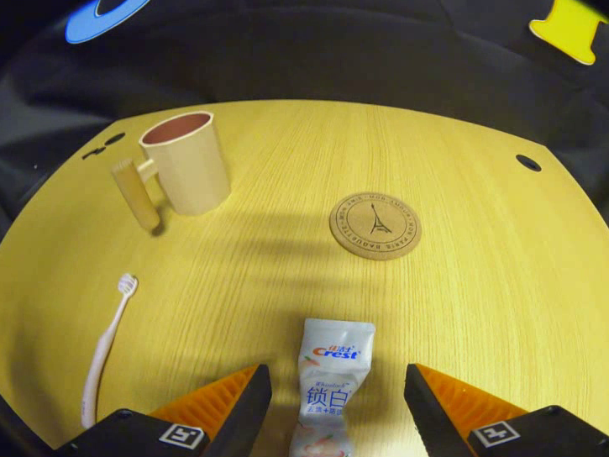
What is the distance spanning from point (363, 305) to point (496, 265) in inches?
5.93

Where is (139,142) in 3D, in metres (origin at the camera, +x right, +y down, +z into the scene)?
(-0.162, -0.098, 0.215)

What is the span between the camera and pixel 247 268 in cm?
23.0

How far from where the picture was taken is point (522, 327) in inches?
6.63

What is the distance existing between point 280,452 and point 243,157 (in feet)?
1.216

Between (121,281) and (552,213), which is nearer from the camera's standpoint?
(121,281)

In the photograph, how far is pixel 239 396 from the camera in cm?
10.0

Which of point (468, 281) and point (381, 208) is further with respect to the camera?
point (381, 208)

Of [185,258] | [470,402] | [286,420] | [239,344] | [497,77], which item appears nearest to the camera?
[470,402]

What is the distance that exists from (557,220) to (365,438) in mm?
396

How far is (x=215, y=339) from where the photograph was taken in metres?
0.185

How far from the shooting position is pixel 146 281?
22.5 cm

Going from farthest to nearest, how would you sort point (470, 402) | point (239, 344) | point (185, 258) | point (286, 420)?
point (185, 258)
point (239, 344)
point (286, 420)
point (470, 402)

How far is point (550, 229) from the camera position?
24.9 cm

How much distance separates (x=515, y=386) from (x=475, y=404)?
13.0 centimetres

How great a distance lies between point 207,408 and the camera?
8.6cm

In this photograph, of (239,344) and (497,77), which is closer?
(239,344)

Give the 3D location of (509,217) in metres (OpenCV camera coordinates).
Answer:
(0.252, -0.023, 0.265)

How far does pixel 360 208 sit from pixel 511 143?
432 millimetres

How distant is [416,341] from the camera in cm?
17.5

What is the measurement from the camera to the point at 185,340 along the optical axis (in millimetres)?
184

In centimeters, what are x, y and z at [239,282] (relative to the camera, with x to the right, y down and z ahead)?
(-5.6, 5.1, 22.1)

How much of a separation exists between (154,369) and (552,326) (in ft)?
1.204
